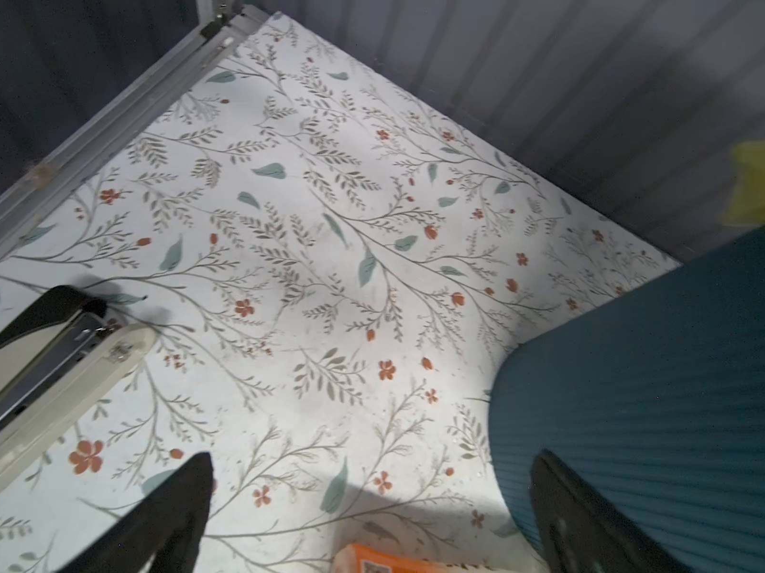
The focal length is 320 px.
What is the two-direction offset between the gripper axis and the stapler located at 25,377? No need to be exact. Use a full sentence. The alignment correction needed for the stapler located at 25,377 in the gripper's own frame is 20 cm to the left and 4 cm down.
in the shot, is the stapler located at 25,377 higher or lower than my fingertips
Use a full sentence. The stapler located at 25,377 is higher in the shot.
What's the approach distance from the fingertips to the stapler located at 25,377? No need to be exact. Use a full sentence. The approach depth from the fingertips to the stapler located at 25,377 is about 8 cm.
